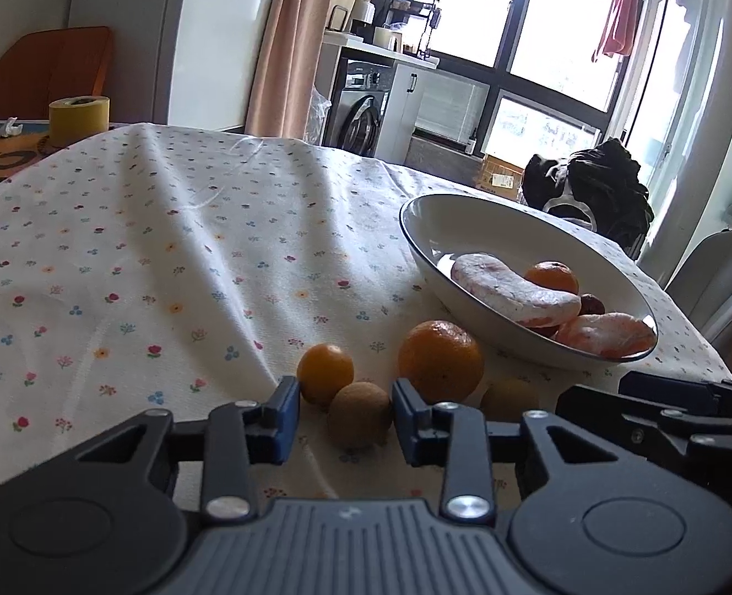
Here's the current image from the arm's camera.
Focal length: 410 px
For this photo, is the yellow tape roll at [78, 114] or the table at [132, 265] closer to the camera?
The table

Which is more close to camera, the larger orange at [440, 360] or the white bowl at [463, 220]?
The larger orange

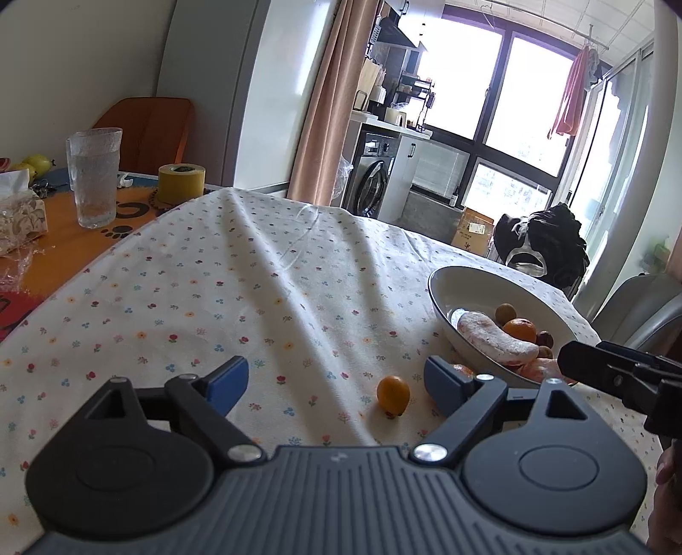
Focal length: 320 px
For this photo, is the white bowl at [452, 290] or the small kumquat at [393, 395] closer to the camera?
The small kumquat

Which is more close to camera, the spot at pixel [351, 44] or the yellow tape roll at [181, 181]?
The yellow tape roll at [181, 181]

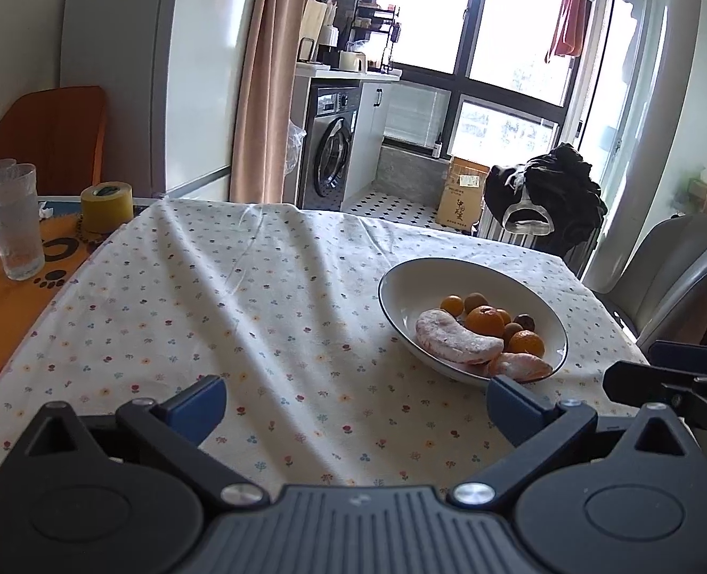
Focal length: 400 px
For this photo, is the yellow tape roll at [105, 207] or the orange chair at [48, 137] closer to the camera?
The yellow tape roll

Which is more close to camera, the flowered tablecloth at [256, 302] or the spot at pixel [332, 571]?
The spot at pixel [332, 571]

